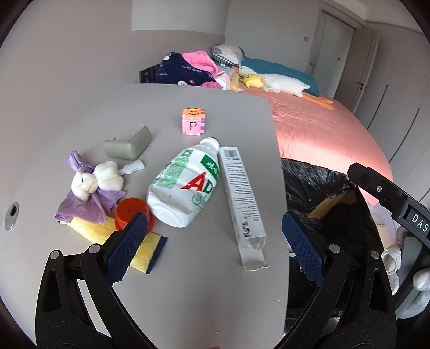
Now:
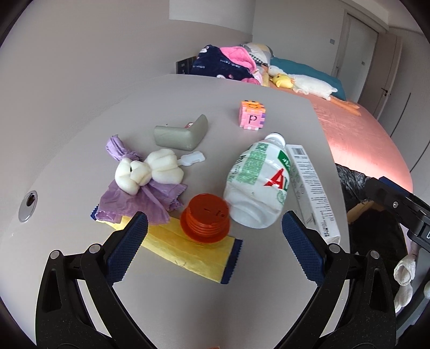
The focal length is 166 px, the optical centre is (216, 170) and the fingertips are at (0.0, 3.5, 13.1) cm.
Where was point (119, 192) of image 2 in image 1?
[74, 199]
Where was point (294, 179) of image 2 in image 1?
[224, 181]
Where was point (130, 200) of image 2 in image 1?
[80, 205]
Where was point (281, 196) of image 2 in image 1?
[198, 198]
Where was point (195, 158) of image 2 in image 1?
[135, 166]
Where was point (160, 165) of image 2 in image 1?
[102, 175]
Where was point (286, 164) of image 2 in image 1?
[211, 168]
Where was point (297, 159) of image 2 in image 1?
[227, 161]
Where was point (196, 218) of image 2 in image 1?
[121, 217]
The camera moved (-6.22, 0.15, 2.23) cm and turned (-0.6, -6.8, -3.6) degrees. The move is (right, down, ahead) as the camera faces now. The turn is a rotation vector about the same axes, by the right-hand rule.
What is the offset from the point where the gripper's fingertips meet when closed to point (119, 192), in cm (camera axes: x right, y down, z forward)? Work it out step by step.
Match in image 1: (74, 199)
Lens distortion: too large to triangulate
Depth ≈ 14.3 cm
Right of the camera ≈ -9.5 cm
Down from the camera ≈ 2.2 cm
From the fingertips = (right, down, depth) − fingertips = (-9.5, 2.2, 14.3) − (0.0, 3.5, 13.1) = (-9.5, -1.3, 1.2) cm
Between the fingers? no
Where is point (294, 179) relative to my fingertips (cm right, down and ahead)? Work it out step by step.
Match in image 1: (224, 181)
Lens distortion: too large to triangulate
Depth ≈ 19.1 cm
Right of the camera ≈ 9.8 cm
Down from the camera ≈ 1.1 cm
From the fingertips = (right, down, depth) − fingertips = (9.8, 1.1, 19.1) − (0.0, 3.5, 13.1) = (9.8, -2.4, 6.0) cm
Between the fingers? no
